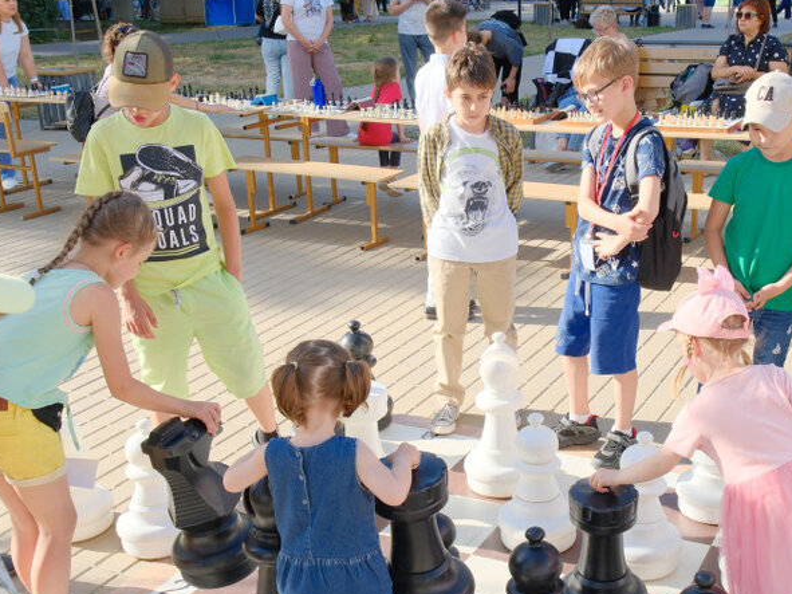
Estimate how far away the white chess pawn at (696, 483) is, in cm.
349.2
